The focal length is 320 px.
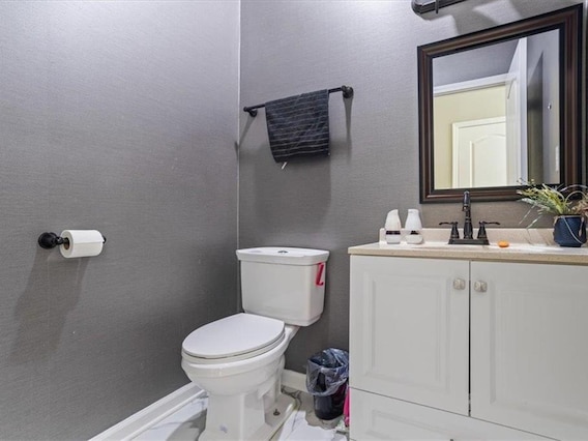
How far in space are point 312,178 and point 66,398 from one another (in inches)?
55.7

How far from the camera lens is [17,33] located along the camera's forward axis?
3.45 ft

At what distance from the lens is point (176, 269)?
5.26 feet

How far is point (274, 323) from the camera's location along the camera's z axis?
1.48m

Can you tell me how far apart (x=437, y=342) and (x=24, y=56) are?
166 centimetres

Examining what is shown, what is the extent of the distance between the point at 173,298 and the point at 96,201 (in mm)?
594

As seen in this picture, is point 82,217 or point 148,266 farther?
point 148,266

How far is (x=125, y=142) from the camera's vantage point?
1377 millimetres

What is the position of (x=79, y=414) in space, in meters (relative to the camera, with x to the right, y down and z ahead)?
(-0.81, 0.73, 1.21)

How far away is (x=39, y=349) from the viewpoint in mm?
1104

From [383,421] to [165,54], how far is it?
1825 mm

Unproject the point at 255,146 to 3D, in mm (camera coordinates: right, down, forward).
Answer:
(-237, -450, 1967)

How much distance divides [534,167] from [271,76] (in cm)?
142

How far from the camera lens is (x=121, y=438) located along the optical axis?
133cm

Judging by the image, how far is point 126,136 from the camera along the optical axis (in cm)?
138

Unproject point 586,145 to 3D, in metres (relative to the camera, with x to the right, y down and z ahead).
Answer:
(1.12, -0.29, 1.26)

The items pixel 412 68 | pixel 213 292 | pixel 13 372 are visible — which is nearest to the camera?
pixel 13 372

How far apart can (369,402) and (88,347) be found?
1.08 metres

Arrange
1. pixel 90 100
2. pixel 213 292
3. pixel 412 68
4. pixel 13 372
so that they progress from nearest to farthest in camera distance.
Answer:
1. pixel 13 372
2. pixel 90 100
3. pixel 412 68
4. pixel 213 292

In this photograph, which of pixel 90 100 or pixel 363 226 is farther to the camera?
pixel 363 226

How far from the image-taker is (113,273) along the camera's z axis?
132 cm

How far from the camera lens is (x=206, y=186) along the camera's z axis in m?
1.78

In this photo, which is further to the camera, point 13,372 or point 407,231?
point 407,231
